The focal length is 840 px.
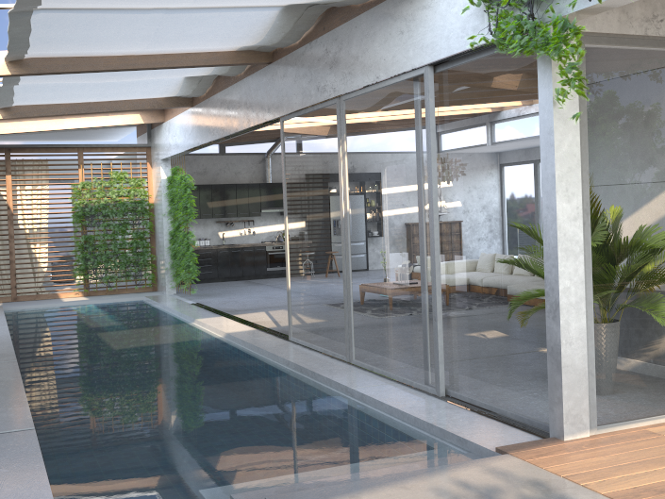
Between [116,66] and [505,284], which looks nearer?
[505,284]

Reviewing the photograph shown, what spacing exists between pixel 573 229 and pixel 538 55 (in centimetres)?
115

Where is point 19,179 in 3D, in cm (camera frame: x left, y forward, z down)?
(629, 1681, -140)

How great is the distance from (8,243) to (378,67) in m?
11.6

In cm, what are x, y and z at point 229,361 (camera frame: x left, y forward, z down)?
(114, 935, 125)

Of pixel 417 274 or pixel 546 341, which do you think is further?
pixel 417 274

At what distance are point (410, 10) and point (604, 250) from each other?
2704 mm

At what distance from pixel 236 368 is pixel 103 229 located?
30.3 feet

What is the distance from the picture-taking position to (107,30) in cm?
824

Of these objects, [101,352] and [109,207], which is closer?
[101,352]

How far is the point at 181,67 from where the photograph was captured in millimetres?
9980

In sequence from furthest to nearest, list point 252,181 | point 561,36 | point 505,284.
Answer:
1. point 252,181
2. point 505,284
3. point 561,36

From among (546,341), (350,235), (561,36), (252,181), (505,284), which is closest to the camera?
(561,36)

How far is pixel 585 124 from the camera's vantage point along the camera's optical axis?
5.46 meters

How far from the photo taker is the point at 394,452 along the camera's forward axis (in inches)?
222

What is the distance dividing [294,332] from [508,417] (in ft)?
14.2

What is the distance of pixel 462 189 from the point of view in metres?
6.58

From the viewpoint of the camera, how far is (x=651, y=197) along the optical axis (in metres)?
5.74

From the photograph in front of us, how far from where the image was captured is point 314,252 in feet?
30.7

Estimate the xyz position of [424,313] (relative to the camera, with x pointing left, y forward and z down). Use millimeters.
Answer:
(-782, 7084, 541)

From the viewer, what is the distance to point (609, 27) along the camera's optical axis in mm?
5497

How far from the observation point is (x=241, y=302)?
14976 millimetres

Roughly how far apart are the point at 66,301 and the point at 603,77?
13225 mm
